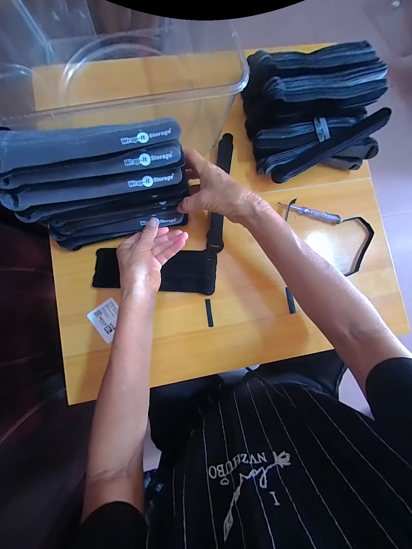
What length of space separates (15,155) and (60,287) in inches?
7.79

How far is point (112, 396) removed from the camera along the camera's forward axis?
0.852ft

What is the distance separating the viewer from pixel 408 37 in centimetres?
99.5

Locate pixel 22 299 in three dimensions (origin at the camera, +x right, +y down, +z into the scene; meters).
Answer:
(-0.392, 0.054, 0.454)

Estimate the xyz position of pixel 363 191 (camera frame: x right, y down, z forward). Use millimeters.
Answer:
(295, -156, 398)

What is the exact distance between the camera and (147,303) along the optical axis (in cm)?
28.3

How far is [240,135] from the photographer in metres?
0.393

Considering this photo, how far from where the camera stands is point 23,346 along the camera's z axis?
43.8 cm

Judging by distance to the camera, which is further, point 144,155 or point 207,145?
point 207,145

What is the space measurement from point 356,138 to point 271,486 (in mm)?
475

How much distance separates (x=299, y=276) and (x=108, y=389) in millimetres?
280

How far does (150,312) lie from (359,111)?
48.5cm

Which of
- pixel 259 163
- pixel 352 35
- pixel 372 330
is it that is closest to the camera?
pixel 372 330

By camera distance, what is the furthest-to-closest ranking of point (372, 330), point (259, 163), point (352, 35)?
point (352, 35) → point (259, 163) → point (372, 330)

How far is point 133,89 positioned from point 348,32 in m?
1.505

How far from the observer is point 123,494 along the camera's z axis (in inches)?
8.89

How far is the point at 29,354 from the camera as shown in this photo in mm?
449

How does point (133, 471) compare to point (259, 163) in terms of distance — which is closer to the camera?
point (133, 471)

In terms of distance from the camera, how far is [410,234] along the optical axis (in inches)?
46.25

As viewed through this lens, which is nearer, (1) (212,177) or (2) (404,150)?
(1) (212,177)

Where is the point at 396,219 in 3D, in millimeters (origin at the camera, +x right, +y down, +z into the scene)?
(1094, -318, 1221)

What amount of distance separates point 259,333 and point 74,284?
32.2cm

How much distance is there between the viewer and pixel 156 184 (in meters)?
0.273
